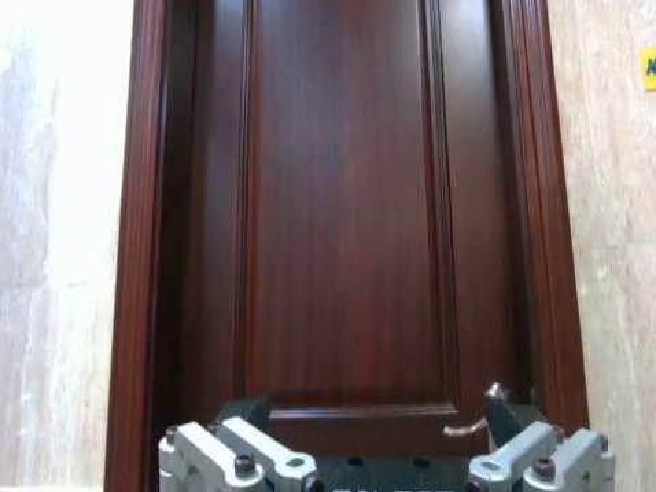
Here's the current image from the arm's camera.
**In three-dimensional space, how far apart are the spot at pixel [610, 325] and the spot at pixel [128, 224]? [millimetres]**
890 millimetres

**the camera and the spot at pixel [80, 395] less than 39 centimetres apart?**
no

